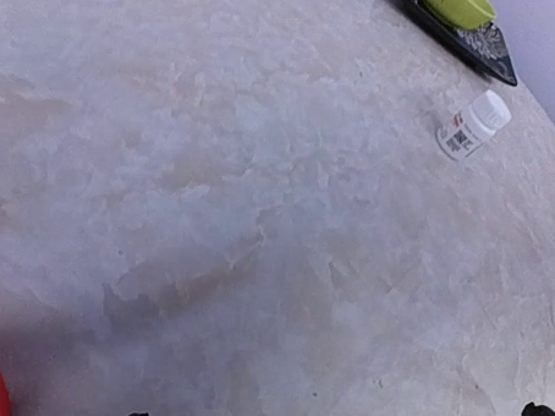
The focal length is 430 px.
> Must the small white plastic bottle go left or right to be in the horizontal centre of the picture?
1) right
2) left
2)
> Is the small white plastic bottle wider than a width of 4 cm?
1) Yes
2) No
2)
